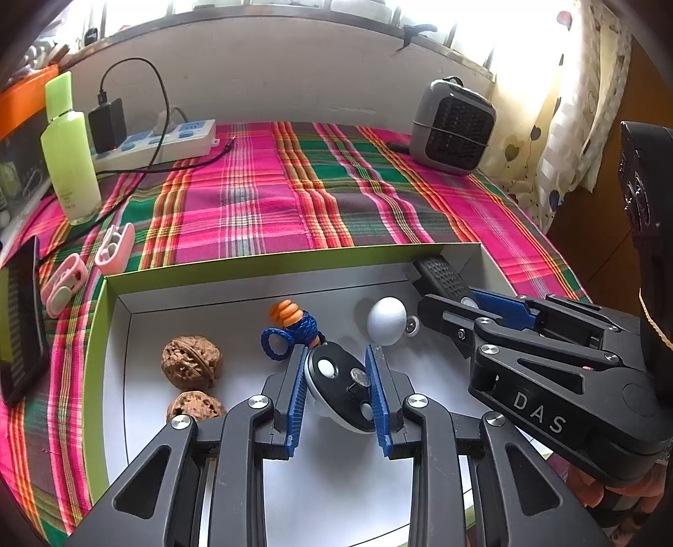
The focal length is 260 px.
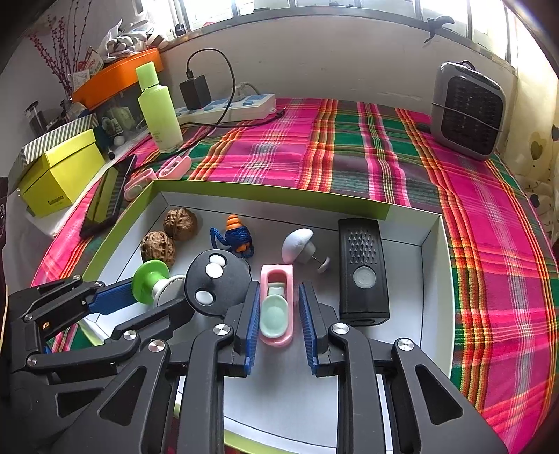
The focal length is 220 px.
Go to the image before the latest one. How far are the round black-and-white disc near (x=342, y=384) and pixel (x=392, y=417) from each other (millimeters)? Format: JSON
{"answer_mm": 33}
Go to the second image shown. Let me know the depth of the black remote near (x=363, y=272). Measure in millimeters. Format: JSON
{"answer_mm": 109}
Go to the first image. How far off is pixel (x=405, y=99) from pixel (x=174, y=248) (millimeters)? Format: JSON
{"answer_mm": 526}
